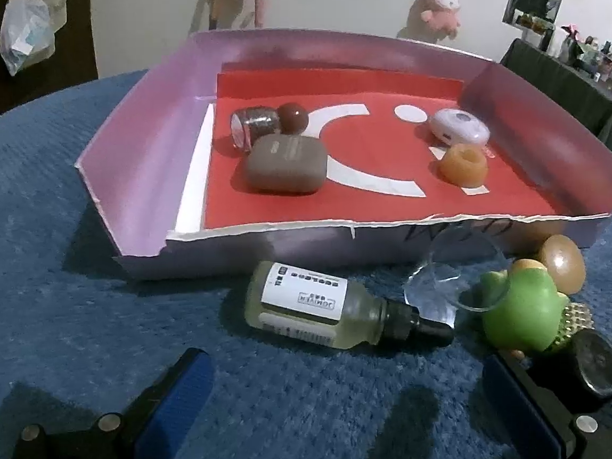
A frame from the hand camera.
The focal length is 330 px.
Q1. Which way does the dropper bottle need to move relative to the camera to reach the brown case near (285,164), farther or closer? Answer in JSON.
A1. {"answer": "farther"}

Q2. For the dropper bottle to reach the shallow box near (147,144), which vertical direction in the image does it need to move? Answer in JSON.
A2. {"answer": "up"}

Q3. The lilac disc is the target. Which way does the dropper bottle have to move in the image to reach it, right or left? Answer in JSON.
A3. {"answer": "right"}

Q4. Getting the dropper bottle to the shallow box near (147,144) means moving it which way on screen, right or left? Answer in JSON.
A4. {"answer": "left"}

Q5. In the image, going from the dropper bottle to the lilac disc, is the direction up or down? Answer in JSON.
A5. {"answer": "up"}

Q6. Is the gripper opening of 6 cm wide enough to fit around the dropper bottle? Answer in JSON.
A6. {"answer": true}

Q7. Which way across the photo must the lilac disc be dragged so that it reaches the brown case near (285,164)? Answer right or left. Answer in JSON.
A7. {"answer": "left"}

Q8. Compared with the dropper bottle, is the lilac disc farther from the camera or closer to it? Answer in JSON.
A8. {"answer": "farther"}

